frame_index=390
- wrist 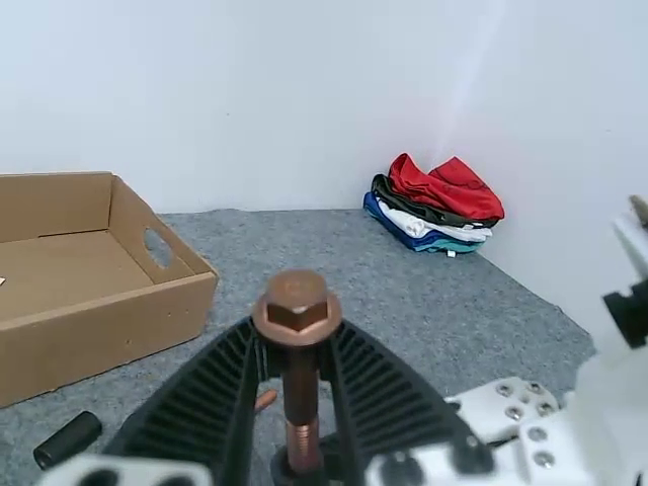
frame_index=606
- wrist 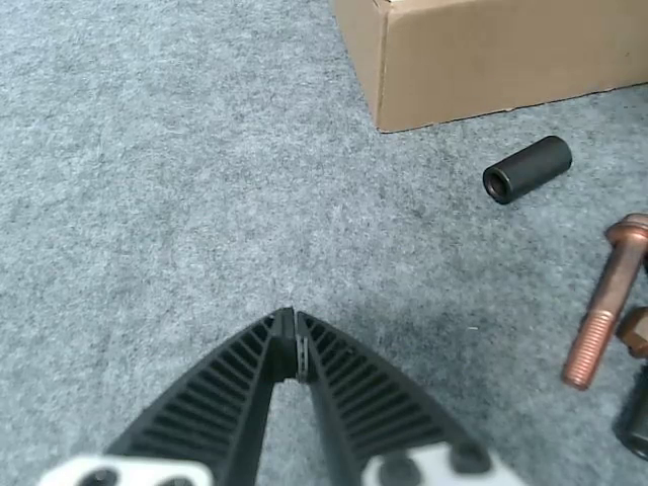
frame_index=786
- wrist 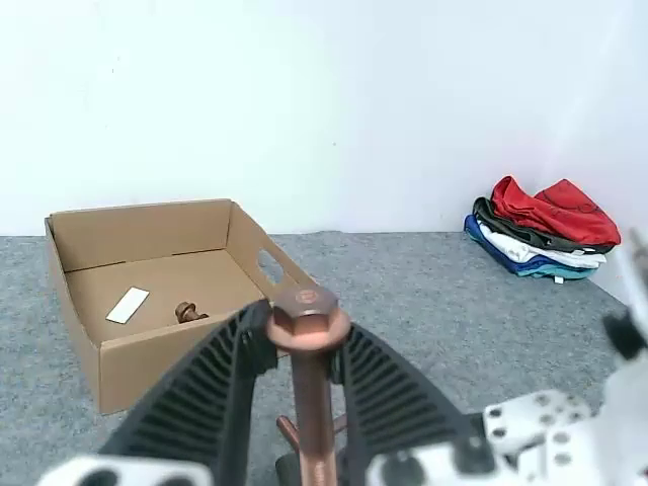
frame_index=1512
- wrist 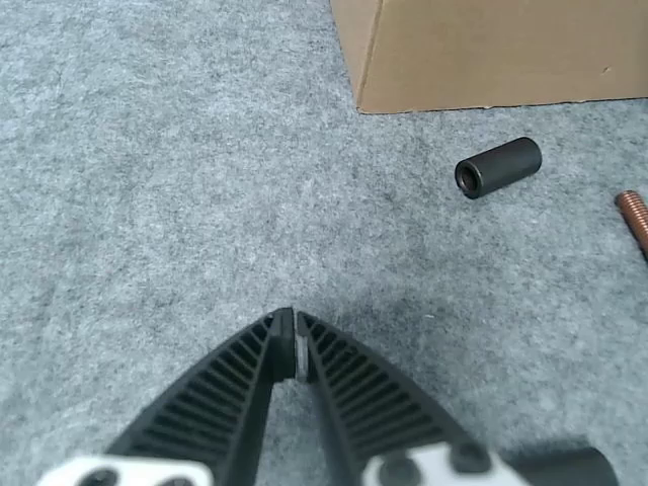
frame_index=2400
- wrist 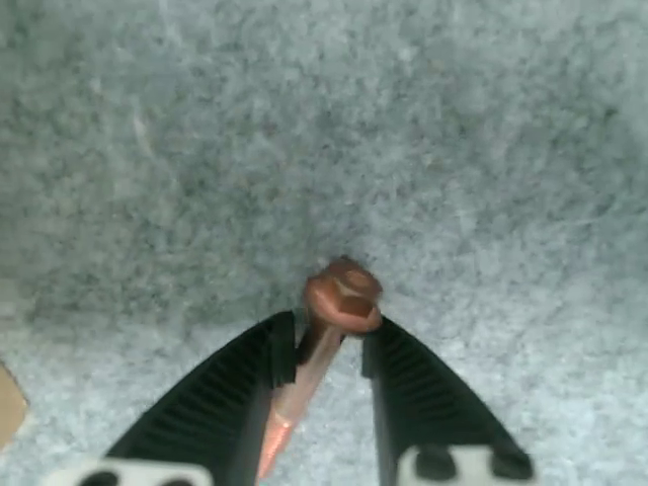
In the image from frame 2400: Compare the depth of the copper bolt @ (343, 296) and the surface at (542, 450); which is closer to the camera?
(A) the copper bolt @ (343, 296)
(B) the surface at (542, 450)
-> A
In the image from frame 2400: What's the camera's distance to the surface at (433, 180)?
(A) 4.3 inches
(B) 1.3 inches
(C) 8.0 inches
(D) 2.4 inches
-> A
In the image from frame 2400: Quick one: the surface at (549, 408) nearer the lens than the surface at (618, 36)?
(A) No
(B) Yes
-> A
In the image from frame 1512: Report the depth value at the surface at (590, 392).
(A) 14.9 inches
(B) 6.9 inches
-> B
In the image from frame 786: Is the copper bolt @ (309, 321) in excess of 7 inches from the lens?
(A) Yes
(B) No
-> B
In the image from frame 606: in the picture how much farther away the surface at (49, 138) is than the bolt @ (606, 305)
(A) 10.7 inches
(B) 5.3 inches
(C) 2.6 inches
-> C
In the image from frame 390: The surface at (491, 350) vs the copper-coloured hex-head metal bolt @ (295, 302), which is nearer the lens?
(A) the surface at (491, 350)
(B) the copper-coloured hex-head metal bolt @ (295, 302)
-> B
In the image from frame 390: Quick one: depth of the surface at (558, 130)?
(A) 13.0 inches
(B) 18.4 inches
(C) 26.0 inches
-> C
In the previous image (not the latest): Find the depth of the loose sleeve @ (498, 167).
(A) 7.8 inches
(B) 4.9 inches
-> A
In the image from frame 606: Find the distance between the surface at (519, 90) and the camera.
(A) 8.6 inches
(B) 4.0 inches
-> A
